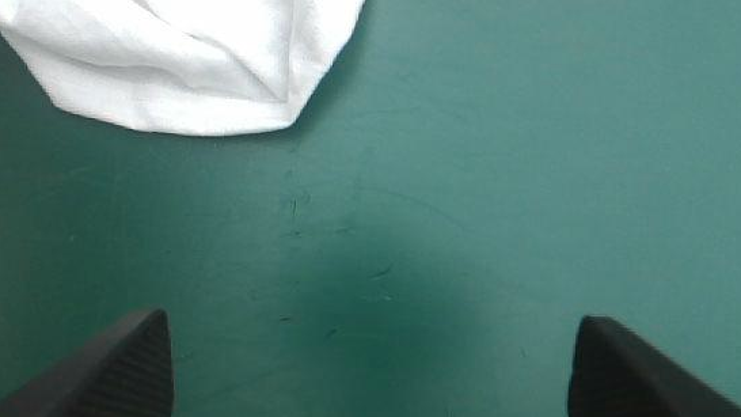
the fabric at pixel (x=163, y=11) L/R of the jaws - left
jaw tips to the fabric forward along the approach axis - 178 mm
Up/down (gripper camera) from the tool axis to the fabric - up
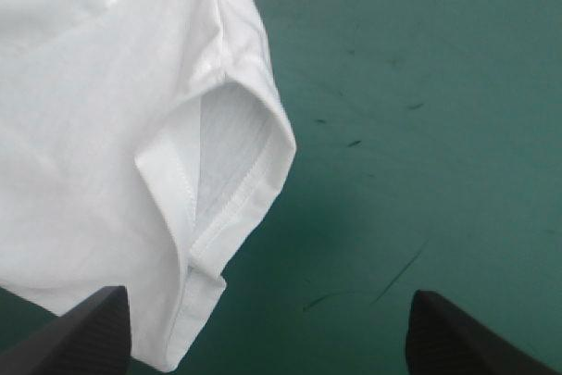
the fabric at pixel (x=132, y=143) L/R of the jaws - left
jaw tips to the fabric at pixel (x=132, y=143) forward along the approach axis - 99 mm
Up/down (gripper camera) from the tool axis to the fabric at pixel (x=132, y=143) - up
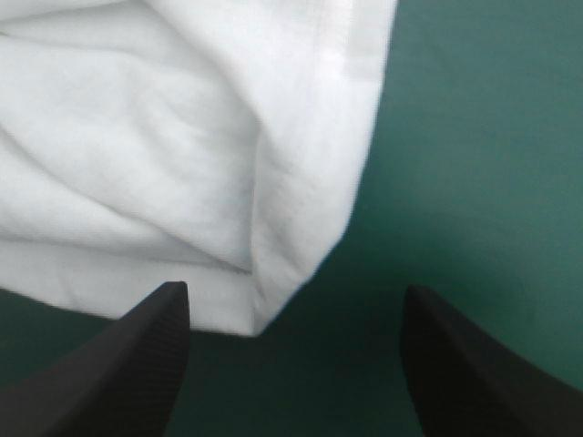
the fabric at pixel (x=185, y=137) L/R of the jaws - left
jaw tips to the fabric at pixel (x=185, y=137) forward along the approach axis - 23 mm
Up/down (gripper camera) from the tool axis to the fabric at pixel (x=185, y=137) - up
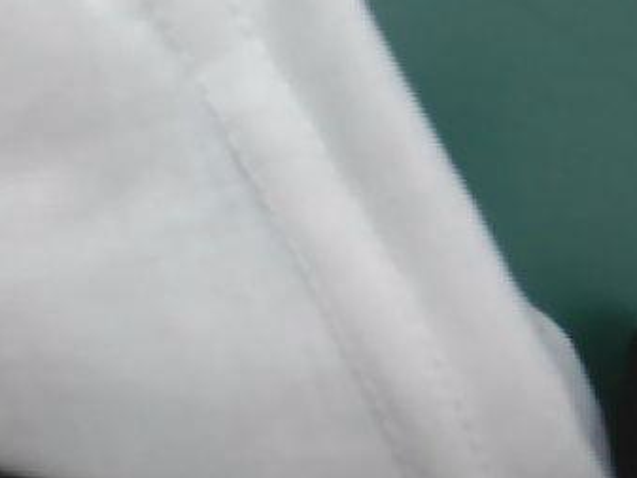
the fabric at pixel (x=148, y=250) L/R of the jaws - left
Up/down (gripper camera) from the tool axis to the fabric at pixel (x=148, y=250) - up
